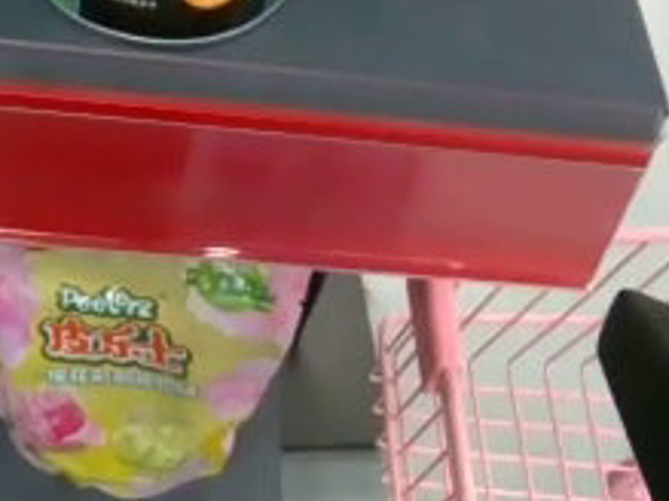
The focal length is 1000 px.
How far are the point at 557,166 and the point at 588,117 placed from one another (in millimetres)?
13

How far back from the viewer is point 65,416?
537 mm

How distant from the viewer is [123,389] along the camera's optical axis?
0.524 metres

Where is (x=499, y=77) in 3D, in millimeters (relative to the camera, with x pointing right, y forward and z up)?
(36, 250, 39)

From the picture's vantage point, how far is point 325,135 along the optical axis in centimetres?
24.1

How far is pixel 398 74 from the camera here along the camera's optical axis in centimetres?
24.2

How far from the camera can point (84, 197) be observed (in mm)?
236

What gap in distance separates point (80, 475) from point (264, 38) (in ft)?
1.332

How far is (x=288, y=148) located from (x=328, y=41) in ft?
0.085

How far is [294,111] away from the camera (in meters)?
0.238

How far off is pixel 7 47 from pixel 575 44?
0.443 ft

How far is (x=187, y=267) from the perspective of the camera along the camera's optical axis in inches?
18.99

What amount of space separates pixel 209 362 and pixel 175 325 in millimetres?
27

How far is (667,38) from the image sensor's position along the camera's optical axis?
1.897m

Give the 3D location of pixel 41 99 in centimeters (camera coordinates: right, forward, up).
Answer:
(-6.5, 22.2, 3.4)

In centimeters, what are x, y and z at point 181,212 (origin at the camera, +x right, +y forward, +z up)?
(-3.7, 24.3, 0.9)

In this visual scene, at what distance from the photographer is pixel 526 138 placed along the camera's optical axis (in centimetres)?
25.4
